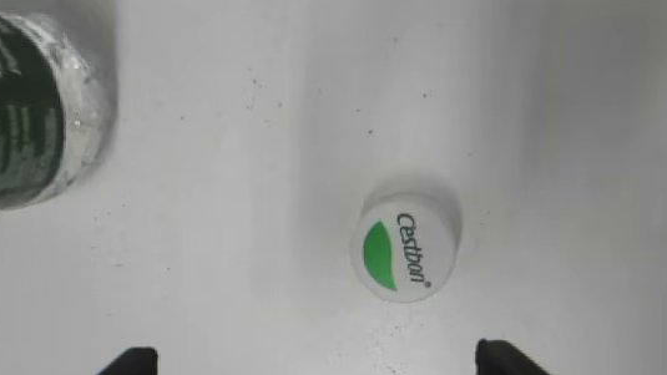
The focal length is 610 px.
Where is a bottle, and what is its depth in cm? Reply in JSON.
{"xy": [16, 110], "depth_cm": 15.7}
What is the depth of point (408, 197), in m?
0.18
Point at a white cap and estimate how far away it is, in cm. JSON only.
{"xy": [404, 244], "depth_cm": 17.2}
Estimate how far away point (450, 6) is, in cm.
16.8
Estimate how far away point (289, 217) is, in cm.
19.6
